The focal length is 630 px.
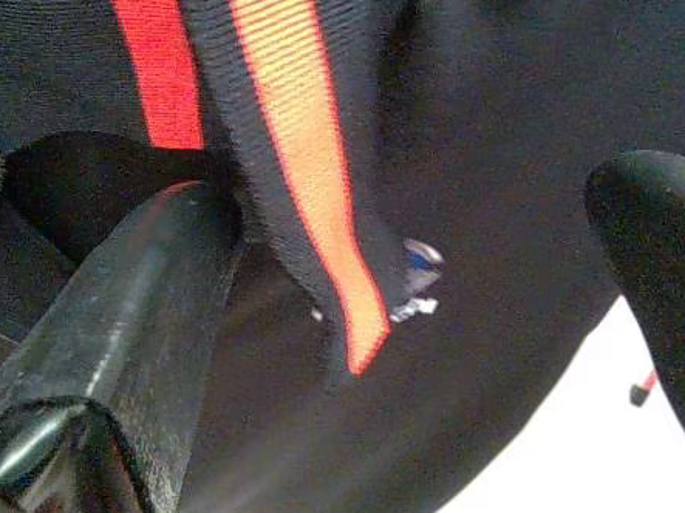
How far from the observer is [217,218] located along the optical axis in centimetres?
8.3

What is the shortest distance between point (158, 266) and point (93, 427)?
0.02m

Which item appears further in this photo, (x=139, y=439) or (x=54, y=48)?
(x=54, y=48)

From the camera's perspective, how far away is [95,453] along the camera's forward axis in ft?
0.19

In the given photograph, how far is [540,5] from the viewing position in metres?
0.11

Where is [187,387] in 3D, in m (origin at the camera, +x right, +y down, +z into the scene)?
(-0.018, 0.015, 0.072)

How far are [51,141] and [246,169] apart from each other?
52 millimetres

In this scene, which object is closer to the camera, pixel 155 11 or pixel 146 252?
pixel 146 252

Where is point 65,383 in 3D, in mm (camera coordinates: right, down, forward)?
(-25, 11, 56)

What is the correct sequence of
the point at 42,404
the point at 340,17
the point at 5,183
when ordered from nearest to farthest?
the point at 42,404 < the point at 340,17 < the point at 5,183

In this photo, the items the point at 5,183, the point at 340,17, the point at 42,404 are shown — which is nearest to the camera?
the point at 42,404

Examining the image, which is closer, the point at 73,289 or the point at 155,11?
the point at 73,289

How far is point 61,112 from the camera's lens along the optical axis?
0.366 ft

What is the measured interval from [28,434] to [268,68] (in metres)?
0.05

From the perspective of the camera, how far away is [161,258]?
0.230ft

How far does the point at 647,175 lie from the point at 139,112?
0.271 ft

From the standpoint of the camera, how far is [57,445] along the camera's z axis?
54 mm

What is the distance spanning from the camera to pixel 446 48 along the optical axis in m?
0.11

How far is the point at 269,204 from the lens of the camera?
0.10 m

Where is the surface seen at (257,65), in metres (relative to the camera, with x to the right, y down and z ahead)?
(-0.011, -0.025, 0.080)

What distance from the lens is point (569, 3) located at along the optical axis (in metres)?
0.11
